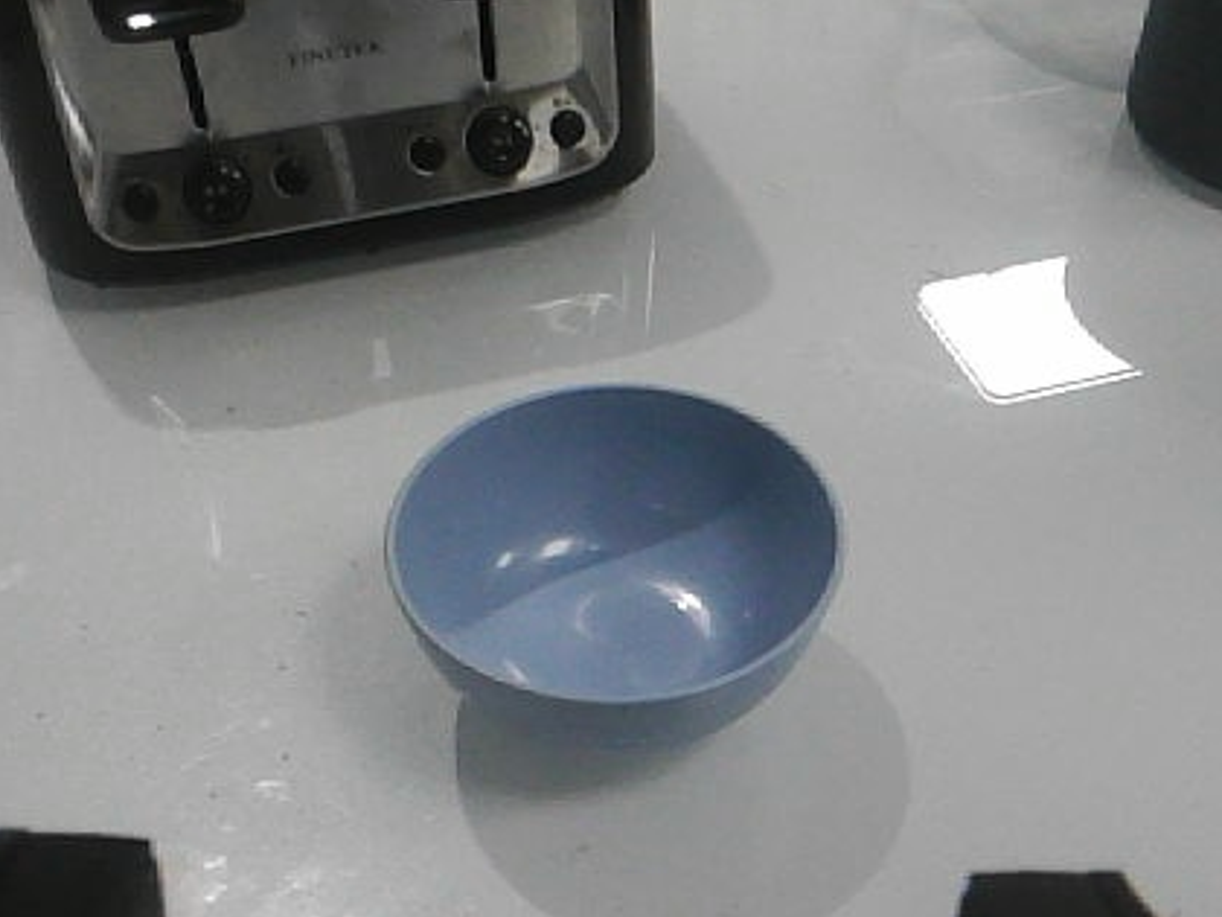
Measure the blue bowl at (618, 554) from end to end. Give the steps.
Physical span: about 13.1 cm
Edge pixels: (388, 566), (836, 566)
Span in the image = 836 - 388 = 448 px
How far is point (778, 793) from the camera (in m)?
0.421
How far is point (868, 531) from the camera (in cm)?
49.5
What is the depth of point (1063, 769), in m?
0.420
